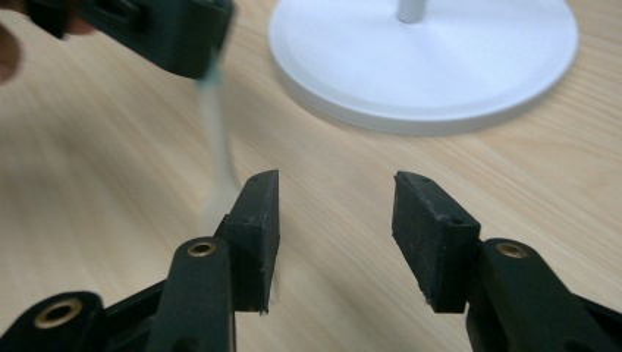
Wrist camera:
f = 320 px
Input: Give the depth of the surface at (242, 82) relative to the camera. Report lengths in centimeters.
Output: Close to 22.4 cm.
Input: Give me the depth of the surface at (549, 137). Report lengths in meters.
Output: 0.174 m from the camera.
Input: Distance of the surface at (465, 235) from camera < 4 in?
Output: yes
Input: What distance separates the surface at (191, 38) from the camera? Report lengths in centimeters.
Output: About 9.0 cm.
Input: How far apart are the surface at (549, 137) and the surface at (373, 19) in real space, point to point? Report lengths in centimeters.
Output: I'd say 14.0 cm.
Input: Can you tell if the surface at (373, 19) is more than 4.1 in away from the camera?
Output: yes
